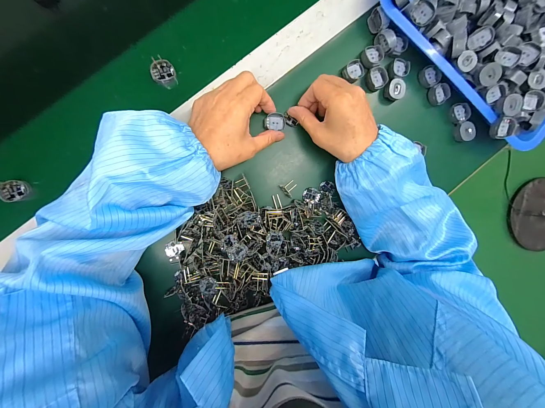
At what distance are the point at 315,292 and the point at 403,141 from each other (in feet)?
0.698

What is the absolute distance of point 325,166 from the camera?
1.120 feet

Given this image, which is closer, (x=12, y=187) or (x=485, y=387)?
(x=485, y=387)

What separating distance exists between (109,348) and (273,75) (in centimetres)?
35.8

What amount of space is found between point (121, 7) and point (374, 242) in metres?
0.903

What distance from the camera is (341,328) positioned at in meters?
0.213

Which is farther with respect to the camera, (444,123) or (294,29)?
(444,123)

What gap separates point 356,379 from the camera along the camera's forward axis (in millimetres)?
189

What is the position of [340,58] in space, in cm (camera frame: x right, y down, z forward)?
(9.7, -20.7, 33.3)

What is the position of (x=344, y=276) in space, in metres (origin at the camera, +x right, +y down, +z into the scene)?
(0.102, 0.103, 0.332)

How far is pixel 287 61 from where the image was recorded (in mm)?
318

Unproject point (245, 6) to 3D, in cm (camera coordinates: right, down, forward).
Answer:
(-3.7, -27.3, 32.3)

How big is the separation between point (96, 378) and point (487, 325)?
350 millimetres

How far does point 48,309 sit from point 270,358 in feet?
0.744

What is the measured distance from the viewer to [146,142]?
226mm

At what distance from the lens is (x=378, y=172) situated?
0.262m

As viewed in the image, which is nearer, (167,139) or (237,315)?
(167,139)

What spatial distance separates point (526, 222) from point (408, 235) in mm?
1435

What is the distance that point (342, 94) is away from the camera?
25.9 centimetres

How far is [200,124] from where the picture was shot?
0.267 m

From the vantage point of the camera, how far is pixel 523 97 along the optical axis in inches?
13.02

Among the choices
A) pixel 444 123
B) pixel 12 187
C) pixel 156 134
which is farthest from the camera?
pixel 444 123

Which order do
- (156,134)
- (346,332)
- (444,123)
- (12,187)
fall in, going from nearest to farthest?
(346,332) < (156,134) < (12,187) < (444,123)
